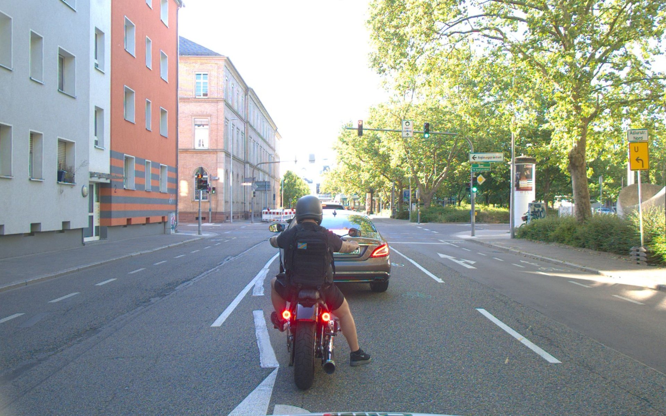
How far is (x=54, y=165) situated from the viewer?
56.6 ft

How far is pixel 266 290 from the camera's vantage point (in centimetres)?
1029

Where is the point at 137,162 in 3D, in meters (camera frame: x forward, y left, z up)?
(24.74, 8.86, 1.80)

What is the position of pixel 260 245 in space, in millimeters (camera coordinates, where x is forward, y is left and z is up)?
(22621, 3148, -1564)

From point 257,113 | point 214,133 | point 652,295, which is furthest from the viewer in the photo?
point 257,113

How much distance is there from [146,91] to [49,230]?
35.3ft

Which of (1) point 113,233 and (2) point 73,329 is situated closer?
(2) point 73,329

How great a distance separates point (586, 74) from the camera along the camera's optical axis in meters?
17.7

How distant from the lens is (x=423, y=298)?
9477mm

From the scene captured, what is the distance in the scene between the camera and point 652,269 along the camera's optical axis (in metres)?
13.6

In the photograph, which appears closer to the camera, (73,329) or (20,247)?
(73,329)

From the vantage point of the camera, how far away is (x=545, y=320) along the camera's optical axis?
7763 millimetres

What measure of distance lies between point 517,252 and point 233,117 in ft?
124

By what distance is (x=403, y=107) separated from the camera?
52643mm

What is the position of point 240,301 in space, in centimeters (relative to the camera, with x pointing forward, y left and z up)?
(909, 159, -151)

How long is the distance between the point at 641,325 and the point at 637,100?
1563 centimetres

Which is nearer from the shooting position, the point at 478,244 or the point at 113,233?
the point at 113,233

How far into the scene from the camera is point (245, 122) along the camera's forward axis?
59914 millimetres

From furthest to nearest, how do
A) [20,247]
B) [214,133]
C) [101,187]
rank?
[214,133] > [101,187] > [20,247]

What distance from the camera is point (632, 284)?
39.0ft

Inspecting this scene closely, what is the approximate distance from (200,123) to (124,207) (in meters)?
26.4

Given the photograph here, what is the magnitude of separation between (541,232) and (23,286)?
19.1 meters

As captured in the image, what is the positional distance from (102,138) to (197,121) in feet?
90.4
